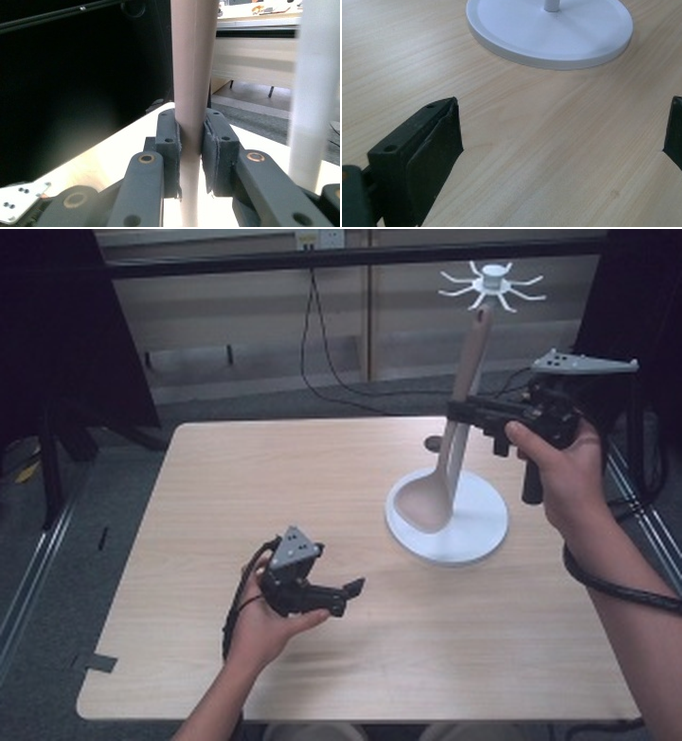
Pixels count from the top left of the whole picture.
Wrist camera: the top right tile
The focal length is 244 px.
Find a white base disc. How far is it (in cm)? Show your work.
Pixel: (549, 23)
Edge pixels: (467, 12), (632, 31)
Apparent size = sqrt((632 - 467)^2 + (31 - 12)^2) = 166 px
True size ≈ 19.4 cm
Depth = focal length * true size / apparent size = 244 * 19.4 / 166 = 28.5 cm
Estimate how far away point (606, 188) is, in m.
0.16
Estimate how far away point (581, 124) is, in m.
0.20
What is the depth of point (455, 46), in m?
0.25
